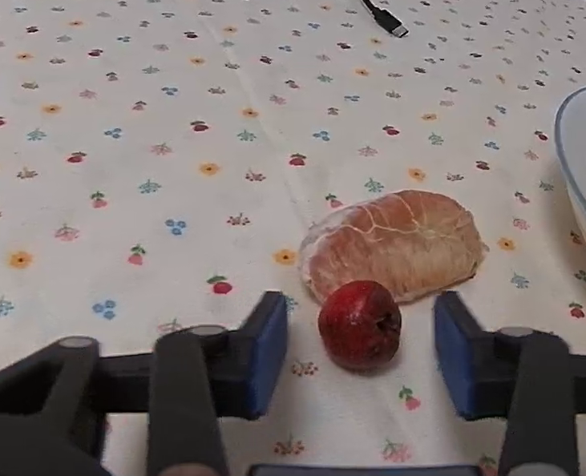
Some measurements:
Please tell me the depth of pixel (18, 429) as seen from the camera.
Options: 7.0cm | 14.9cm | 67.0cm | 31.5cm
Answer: 7.0cm
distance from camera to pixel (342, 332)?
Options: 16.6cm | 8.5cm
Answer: 16.6cm
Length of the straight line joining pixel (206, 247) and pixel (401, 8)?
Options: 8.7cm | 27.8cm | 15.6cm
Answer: 27.8cm
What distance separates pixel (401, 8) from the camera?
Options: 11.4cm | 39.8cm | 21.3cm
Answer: 39.8cm
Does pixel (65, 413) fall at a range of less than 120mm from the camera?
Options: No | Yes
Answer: Yes
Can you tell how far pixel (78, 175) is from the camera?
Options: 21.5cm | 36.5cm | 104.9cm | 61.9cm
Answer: 21.5cm
